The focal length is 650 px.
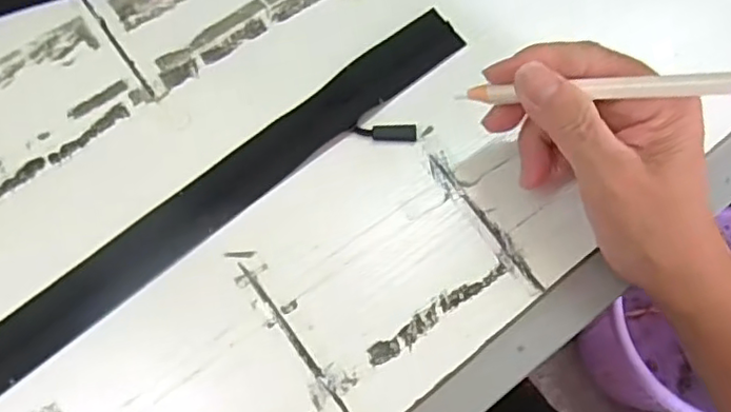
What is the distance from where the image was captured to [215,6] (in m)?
0.387

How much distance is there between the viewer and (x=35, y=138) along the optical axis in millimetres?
354

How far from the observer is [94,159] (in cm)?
35.2

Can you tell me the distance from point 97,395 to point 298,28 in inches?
8.76

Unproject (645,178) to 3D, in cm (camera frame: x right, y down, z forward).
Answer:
(12.0, -1.2, 27.8)

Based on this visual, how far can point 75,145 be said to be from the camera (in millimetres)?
354

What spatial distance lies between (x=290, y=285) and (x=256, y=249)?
0.026 meters

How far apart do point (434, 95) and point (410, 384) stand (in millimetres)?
157

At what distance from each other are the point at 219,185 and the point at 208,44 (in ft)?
0.291

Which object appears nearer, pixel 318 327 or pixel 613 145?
pixel 613 145

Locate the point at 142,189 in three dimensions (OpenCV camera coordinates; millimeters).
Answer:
(-117, -9, 346)

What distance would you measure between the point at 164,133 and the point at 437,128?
149 millimetres

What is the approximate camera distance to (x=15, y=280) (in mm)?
329

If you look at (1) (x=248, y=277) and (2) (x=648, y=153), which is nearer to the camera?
(2) (x=648, y=153)

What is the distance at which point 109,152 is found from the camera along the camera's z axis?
0.354 meters

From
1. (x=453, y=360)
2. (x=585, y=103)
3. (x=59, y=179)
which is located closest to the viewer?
(x=585, y=103)

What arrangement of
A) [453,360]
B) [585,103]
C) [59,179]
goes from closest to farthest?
[585,103] < [453,360] < [59,179]

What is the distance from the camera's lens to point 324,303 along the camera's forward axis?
32.5 cm

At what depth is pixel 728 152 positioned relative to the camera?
1.188 feet

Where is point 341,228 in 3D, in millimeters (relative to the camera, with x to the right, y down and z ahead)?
(-12, 11, 337)

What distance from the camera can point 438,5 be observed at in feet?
1.264

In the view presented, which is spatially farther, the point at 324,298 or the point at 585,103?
the point at 324,298

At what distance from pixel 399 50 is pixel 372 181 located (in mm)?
83
